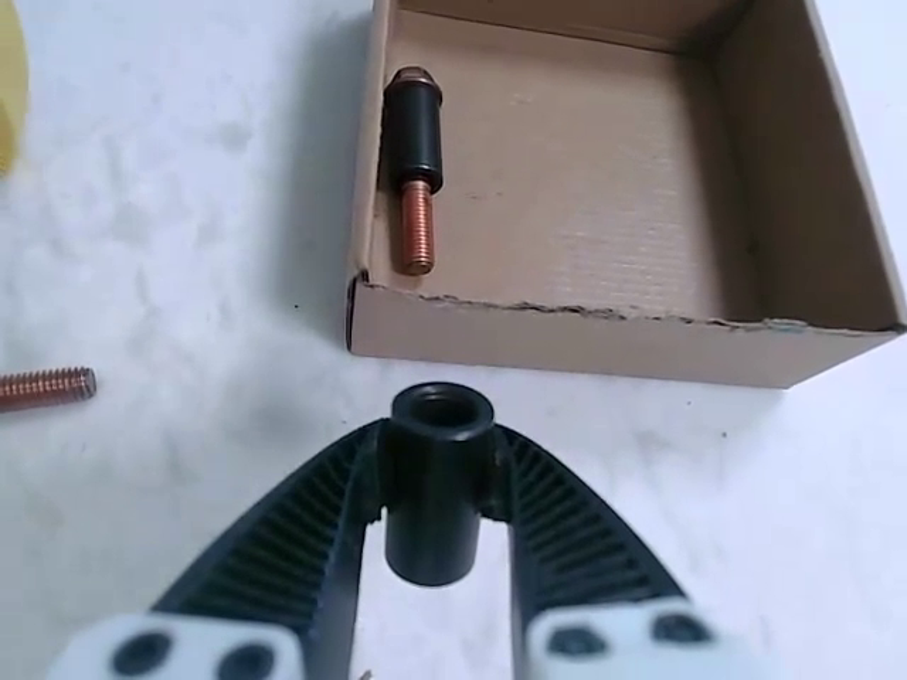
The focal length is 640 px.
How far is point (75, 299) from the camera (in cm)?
18.9
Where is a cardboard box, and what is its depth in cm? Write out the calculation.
Pixel: (567, 333)
Edges: (355, 194), (873, 194)
Apparent span = 873 − 355 = 518 px
Real span ≈ 15.2 cm
Distance = focal length × real span ÷ apparent span = 640 × 15.2 ÷ 518 = 18.8 cm
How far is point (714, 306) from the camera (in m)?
0.22
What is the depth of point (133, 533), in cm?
16.9
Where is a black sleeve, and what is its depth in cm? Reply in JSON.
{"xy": [437, 496], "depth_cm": 12.2}
